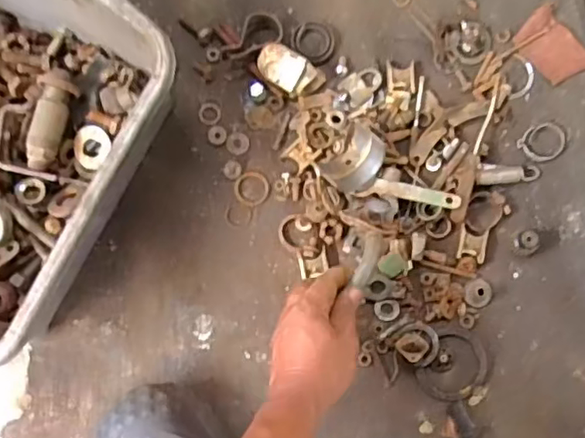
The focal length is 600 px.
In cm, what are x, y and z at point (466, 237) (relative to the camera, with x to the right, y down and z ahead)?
(17.8, 1.9, 59.2)

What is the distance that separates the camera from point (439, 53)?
24.59 inches

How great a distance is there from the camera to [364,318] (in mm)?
592

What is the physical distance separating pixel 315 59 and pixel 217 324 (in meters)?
0.287

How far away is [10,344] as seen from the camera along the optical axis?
19.54 inches

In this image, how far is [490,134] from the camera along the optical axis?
0.620 m

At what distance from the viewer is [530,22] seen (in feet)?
2.016

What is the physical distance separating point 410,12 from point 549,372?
1.312 feet

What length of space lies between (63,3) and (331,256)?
0.323 meters

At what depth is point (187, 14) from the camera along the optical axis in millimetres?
646

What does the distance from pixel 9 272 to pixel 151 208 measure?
13.8 centimetres

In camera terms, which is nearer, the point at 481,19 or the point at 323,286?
the point at 323,286

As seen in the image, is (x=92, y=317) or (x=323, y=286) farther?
(x=92, y=317)

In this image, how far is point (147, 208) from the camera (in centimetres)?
62.9

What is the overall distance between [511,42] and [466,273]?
0.813ft

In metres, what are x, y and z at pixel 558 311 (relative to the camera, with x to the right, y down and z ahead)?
(0.274, 0.095, 0.579)

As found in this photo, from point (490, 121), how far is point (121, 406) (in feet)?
1.490

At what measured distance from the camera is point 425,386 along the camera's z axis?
0.576 meters

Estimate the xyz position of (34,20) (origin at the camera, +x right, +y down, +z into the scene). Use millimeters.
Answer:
(-239, -186, 641)

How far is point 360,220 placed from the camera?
1.867 ft

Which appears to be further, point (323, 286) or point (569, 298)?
point (569, 298)
